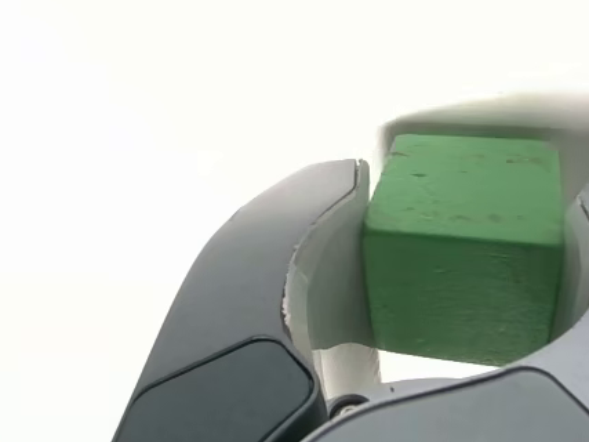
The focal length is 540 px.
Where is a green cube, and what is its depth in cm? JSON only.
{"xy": [464, 220], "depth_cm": 10.4}
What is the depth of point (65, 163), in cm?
18.3
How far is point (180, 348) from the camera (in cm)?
7.4
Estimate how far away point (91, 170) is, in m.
0.182
